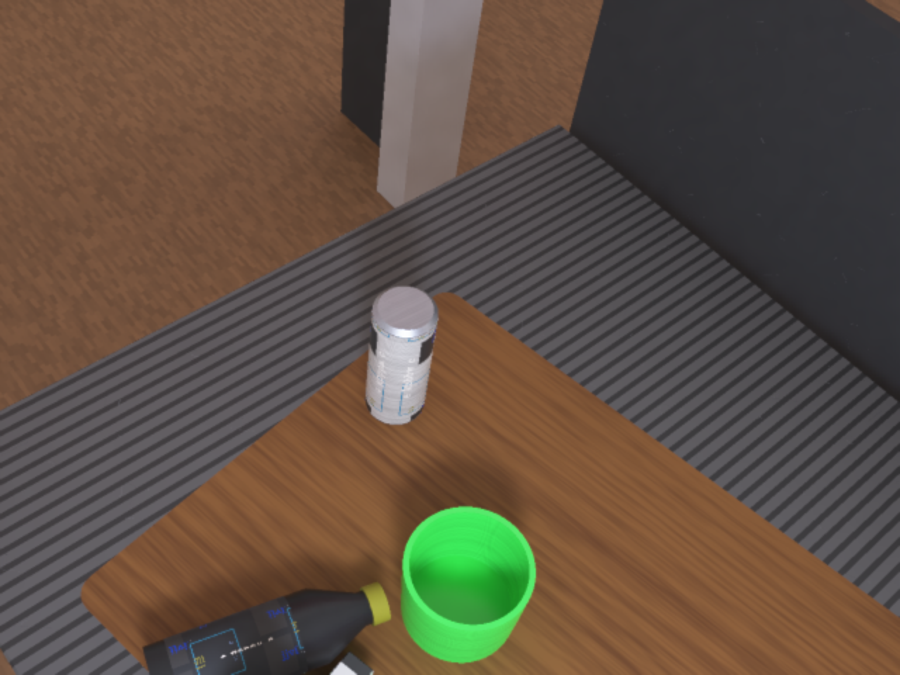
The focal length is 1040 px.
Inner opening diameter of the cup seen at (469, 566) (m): 0.089 m
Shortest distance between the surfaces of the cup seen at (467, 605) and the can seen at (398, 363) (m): 0.123 m
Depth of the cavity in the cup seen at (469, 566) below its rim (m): 0.068 m
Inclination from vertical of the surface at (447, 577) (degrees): 90°
